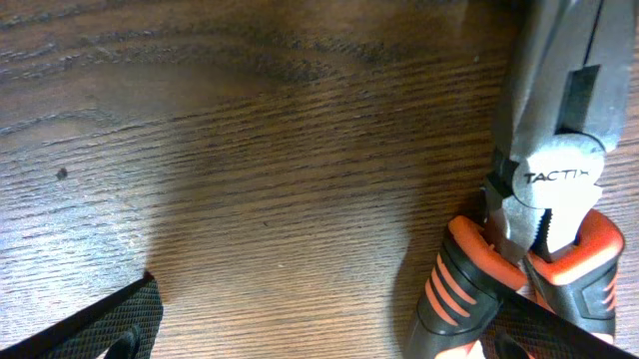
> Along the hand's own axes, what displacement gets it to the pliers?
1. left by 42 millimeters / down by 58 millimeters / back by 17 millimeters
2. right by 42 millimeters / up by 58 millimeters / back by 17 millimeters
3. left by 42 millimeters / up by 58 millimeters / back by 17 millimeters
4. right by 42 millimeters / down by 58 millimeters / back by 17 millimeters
2. right by 42 millimeters / up by 58 millimeters / back by 17 millimeters
